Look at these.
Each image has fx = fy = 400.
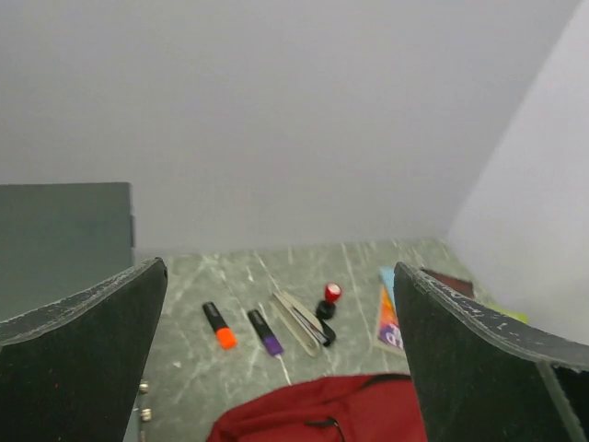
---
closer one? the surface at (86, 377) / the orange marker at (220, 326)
The surface at (86, 377)
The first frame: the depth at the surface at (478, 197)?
Approx. 106.1cm
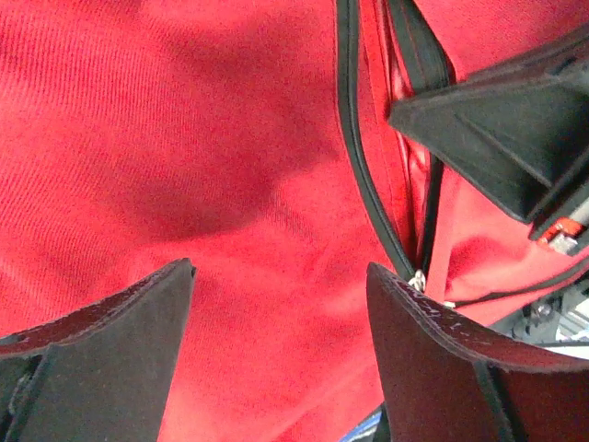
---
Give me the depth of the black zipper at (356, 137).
Approx. 18.6cm
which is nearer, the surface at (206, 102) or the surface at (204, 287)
The surface at (206, 102)
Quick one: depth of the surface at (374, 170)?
Approx. 20.1cm
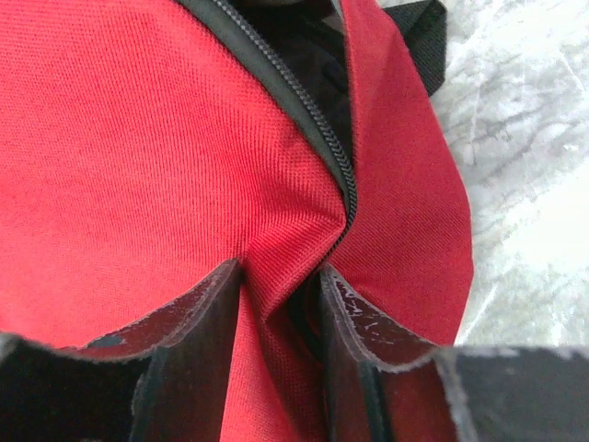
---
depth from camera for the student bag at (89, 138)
Approx. 14.3cm
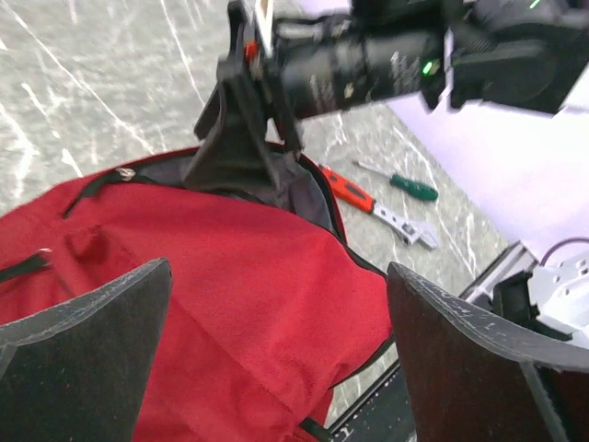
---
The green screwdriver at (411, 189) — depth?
Approx. 67.9cm
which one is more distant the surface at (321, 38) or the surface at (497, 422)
The surface at (321, 38)
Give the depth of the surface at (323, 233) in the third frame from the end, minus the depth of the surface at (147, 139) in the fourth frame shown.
-33.1cm
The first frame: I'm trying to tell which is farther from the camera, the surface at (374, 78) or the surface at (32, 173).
The surface at (374, 78)
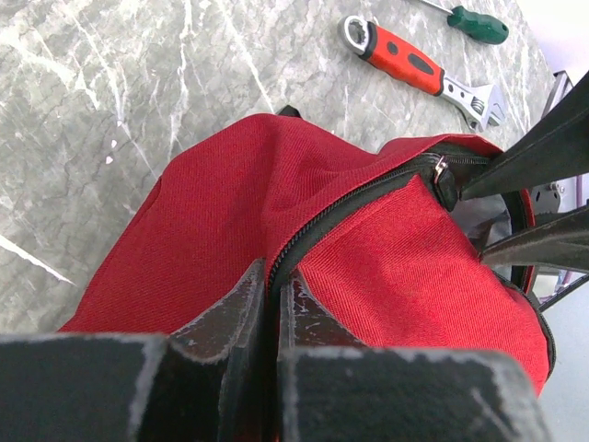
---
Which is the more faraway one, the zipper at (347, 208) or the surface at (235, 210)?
The surface at (235, 210)
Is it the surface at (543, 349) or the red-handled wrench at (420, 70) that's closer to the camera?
The surface at (543, 349)
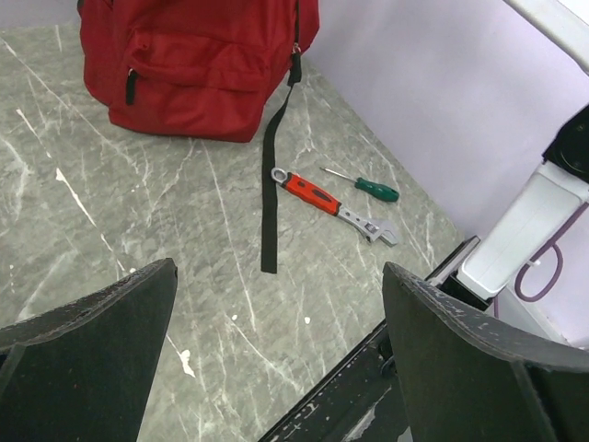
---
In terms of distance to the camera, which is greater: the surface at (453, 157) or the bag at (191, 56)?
The surface at (453, 157)
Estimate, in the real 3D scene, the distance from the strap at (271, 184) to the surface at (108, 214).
Approx. 26.0cm
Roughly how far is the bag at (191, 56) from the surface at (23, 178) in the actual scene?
Approx. 27.1cm
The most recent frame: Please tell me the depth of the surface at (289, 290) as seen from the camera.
Approx. 57.7cm
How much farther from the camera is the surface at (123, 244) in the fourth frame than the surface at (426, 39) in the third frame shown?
12.6cm
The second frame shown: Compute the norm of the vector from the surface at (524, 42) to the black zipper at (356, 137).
Approx. 9.5cm
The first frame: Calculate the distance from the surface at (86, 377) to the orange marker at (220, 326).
Approx. 66.8cm
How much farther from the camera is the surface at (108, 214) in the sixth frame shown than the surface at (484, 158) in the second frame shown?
34.9cm
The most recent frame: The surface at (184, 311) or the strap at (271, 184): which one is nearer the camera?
The surface at (184, 311)
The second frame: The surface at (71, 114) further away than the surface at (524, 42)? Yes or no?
No
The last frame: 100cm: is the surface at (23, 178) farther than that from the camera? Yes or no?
No
